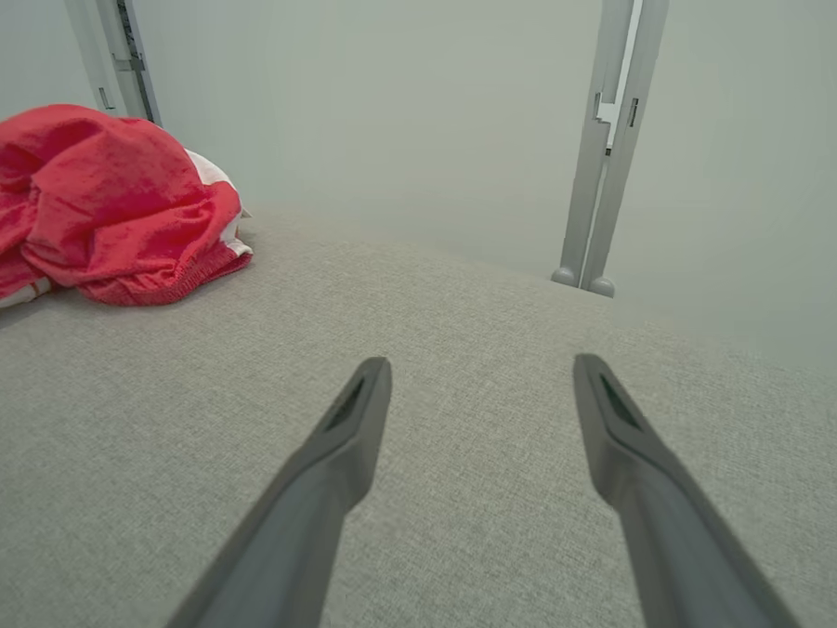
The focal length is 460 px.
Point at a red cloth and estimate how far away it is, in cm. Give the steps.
Location: (98, 216)
Endpoints: (71, 286), (75, 106)
Size in the image = sqrt((75 - 71)**2 + (286 - 106)**2) = 180 px
Actual size ~ 13.6 cm
Depth = focal length * actual size / size in the image = 460 * 13.6 / 180 = 34.8 cm
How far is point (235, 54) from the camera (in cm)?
87.8
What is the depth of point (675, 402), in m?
0.284
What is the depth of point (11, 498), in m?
0.217
